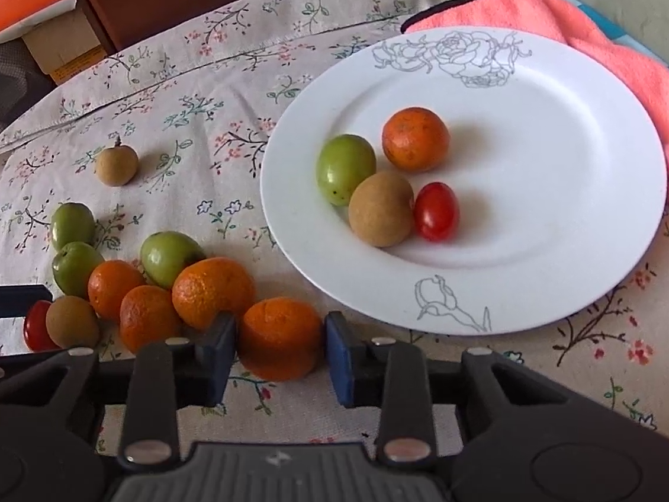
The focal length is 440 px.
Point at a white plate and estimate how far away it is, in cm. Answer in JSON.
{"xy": [550, 271], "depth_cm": 14.0}
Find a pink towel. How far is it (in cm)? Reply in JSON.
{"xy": [639, 75], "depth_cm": 17.4}
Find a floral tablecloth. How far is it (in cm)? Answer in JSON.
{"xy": [639, 383], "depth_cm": 11.2}
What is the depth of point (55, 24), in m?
0.47
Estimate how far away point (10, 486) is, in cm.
4.3
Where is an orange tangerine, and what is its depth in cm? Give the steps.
Location: (280, 339)
Edges: (279, 297), (281, 381)
Apparent span = √((281 - 279)² + (381 - 297)²) = 84 px
True span ≈ 2.7 cm
Distance = focal length × true span / apparent span = 440 × 2.7 / 84 = 14.1 cm
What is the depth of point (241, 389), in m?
0.16
